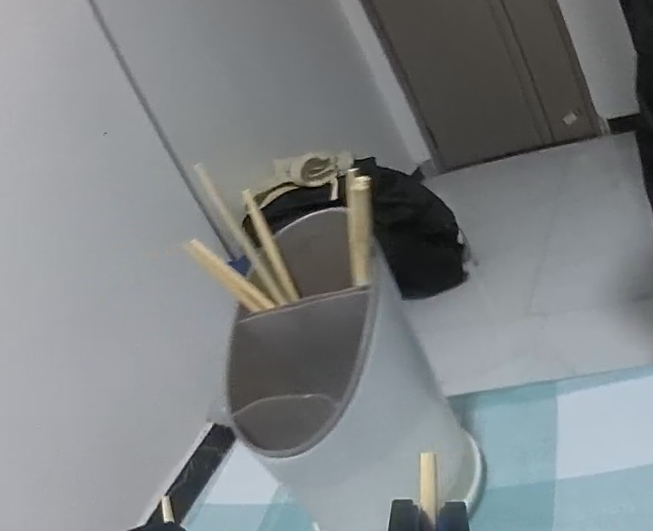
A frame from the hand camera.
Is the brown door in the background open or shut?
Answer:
Shut
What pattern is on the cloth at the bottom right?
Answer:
Blue and white checks
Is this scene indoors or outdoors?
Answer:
Indoors
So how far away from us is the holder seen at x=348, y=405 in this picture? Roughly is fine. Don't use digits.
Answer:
nine inches
